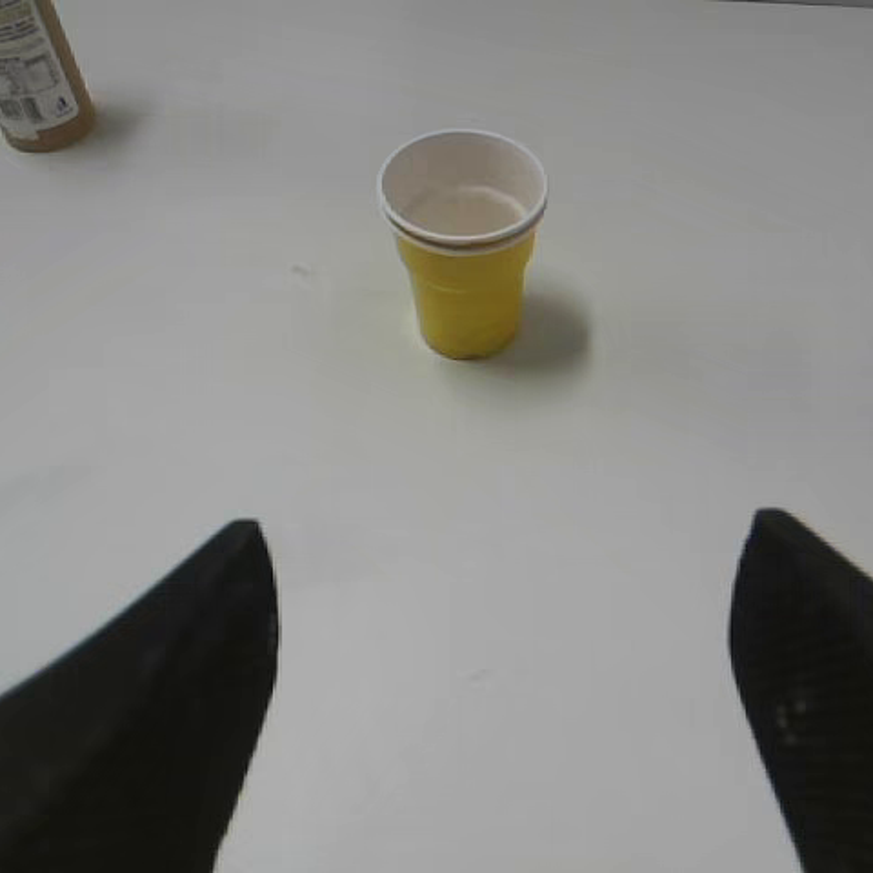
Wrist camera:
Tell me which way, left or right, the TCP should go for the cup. I'd say left.
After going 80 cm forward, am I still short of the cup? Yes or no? No
